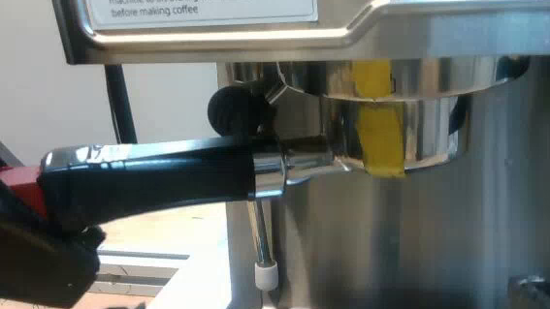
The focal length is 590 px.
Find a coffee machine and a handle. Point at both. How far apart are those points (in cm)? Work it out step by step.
Coffee machine: at (423, 235), depth: about 31.2 cm
Handle: at (93, 185), depth: about 21.2 cm
Offset in the image plane: about 13.7 cm
Depth offset = 31.2 - 21.2 = 10.0 cm
Distance = sqrt(offset in the image plane^2 + depth offset^2) = sqrt(13.7^2 + 10.0^2) = 17.0 cm
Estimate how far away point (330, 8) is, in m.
0.162
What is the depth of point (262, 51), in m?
0.172
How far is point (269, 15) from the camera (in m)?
0.167
